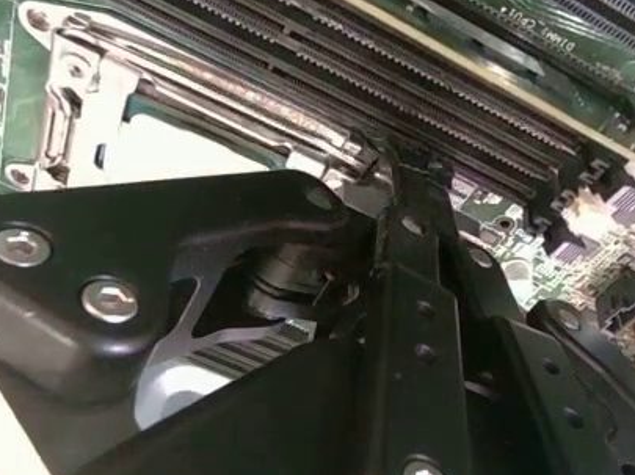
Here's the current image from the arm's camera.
Operator: how far behind the spot at (123, 386), depth-wise, is the spot at (452, 119)? I need it in m. Number only.
Robot: 0.071
Operator: What's the z-distance of the spot at (3, 87) from the camera? I need it in m. Number only.
Robot: 0.167
Operator: what depth is the spot at (326, 82) at
I need it in m. Number only.
Robot: 0.143
Operator: Taking 0.06 m as the threshold, is the spot at (306, 119) beyond it from the camera?
Robot: yes
Operator: Distance of the spot at (283, 134) from the lens? I need it in m. Number only.
Robot: 0.155
Operator: What's the distance from my viewpoint to the spot at (590, 248)? I need it in m. Number only.
Robot: 0.163
